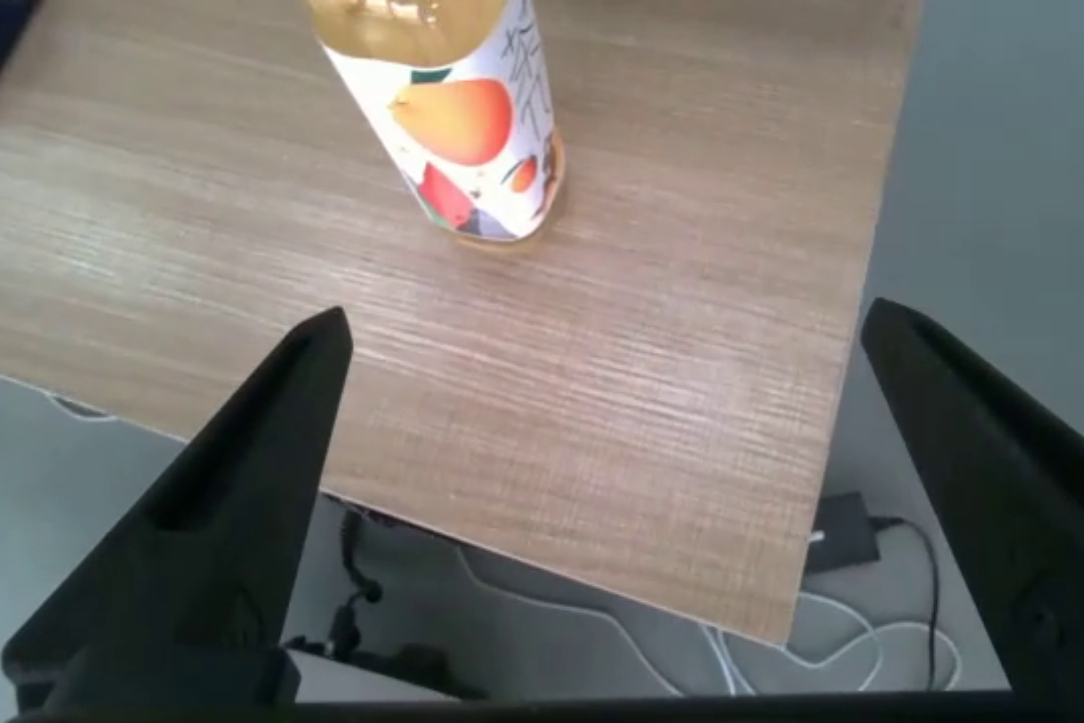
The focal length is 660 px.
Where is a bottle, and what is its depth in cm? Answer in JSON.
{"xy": [436, 59], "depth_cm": 19.8}
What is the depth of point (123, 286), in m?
0.349
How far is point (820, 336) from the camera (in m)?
0.290
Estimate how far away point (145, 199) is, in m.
0.370
